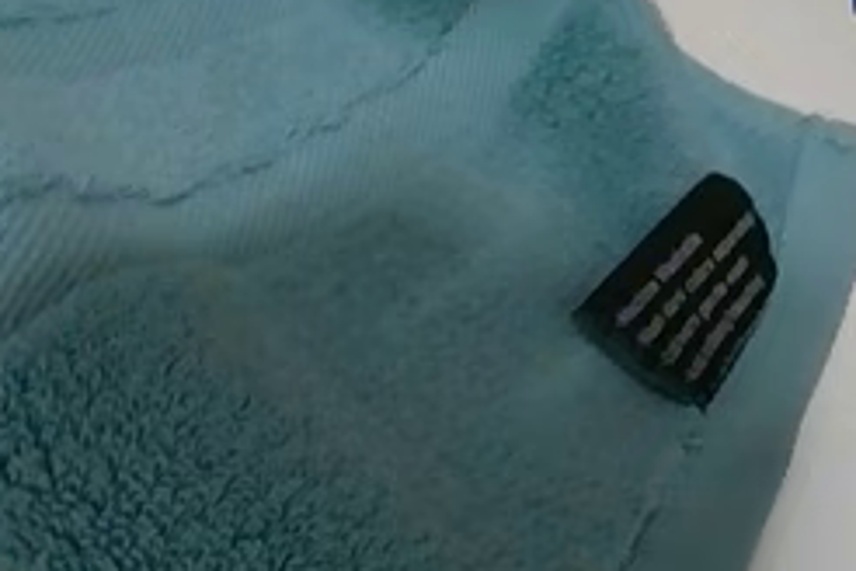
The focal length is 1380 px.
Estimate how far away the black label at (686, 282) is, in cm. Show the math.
True size ≈ 2.5 cm
Endpoints: (640, 239), (747, 339)
Size in pixels = √((747 − 640)² + (339 − 239)²) = 146 px
Distance = focal length × true size ÷ size in pixels = 1380 × 2.5 ÷ 146 = 23.6 cm
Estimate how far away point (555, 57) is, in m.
0.258
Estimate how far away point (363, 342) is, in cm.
19.8
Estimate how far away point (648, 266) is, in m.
0.236
